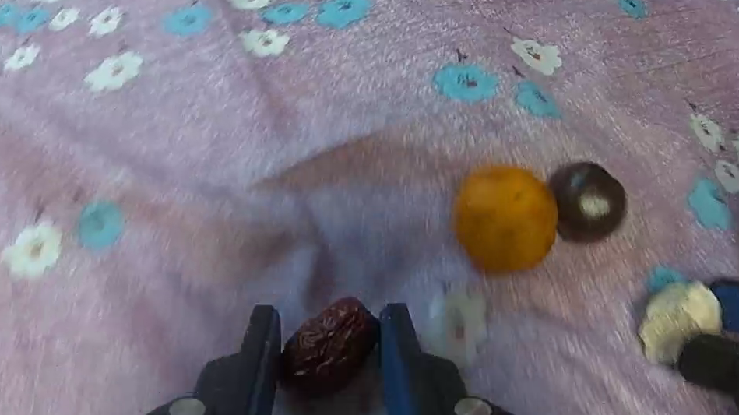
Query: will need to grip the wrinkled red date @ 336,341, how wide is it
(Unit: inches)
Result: 0.7 in.
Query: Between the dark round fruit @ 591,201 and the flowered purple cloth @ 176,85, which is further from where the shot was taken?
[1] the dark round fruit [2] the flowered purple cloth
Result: [2]
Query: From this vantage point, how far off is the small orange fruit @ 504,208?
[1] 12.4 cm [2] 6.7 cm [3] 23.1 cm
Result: [1]
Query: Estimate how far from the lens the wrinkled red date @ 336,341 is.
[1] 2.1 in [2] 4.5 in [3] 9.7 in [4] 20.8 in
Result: [2]
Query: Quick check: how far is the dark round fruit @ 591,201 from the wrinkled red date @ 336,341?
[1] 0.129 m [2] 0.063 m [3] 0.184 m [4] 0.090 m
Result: [4]
